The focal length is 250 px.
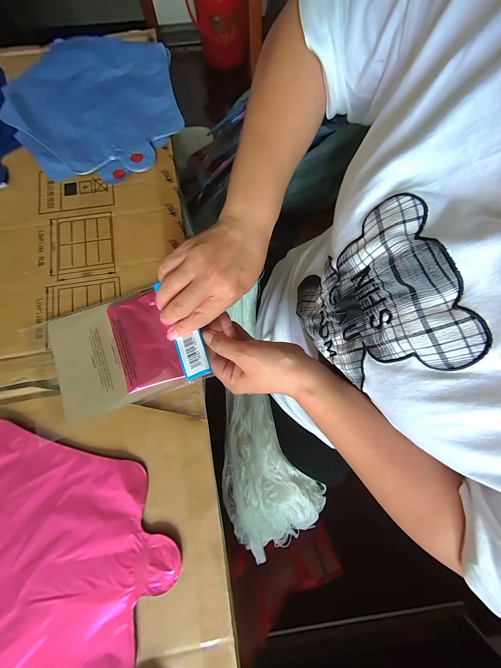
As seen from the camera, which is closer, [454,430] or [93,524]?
[454,430]

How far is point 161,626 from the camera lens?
21.0 cm

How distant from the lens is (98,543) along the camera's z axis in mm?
221

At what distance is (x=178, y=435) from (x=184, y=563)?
4.19 inches

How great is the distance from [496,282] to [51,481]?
36.6 centimetres

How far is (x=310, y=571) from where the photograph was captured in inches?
21.67

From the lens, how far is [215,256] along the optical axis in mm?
227

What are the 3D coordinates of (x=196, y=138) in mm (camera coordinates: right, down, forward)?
(-170, -622, 791)

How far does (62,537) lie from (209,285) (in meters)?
0.26

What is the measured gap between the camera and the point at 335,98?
239mm

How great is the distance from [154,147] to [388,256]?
343mm

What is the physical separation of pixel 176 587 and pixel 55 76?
65.2 centimetres

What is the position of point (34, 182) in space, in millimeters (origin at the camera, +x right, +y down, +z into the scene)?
(-274, -193, 315)

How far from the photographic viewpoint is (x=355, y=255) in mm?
178

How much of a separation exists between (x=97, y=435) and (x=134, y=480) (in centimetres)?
5.6

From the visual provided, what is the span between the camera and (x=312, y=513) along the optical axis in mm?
398

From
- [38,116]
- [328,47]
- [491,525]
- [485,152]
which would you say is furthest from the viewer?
[38,116]

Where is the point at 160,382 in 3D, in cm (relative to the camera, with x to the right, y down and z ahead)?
(-9.2, 5.0, 25.4)

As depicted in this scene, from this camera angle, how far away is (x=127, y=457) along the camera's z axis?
0.786 ft

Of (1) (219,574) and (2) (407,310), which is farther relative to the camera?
(1) (219,574)

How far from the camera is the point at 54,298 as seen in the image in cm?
27.9

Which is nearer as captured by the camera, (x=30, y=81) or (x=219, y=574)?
(x=219, y=574)

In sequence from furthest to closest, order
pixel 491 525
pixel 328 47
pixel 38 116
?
1. pixel 38 116
2. pixel 328 47
3. pixel 491 525
